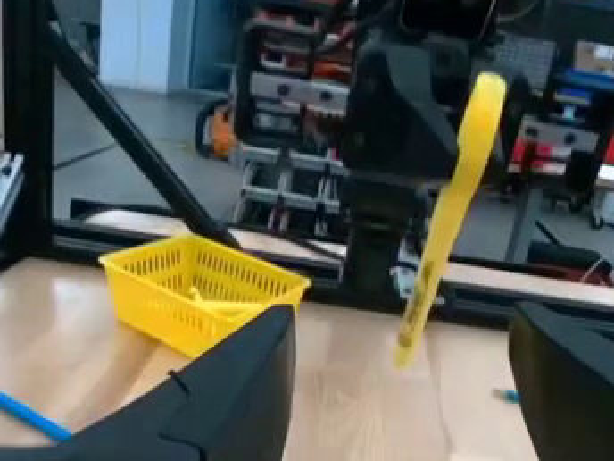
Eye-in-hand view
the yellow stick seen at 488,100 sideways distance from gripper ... 1.5 inches right
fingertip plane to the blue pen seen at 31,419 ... 8.0 inches
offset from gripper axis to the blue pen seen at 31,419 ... 8.4 inches left; 7.4 inches down
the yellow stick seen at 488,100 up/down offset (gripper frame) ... 1.0 inches up
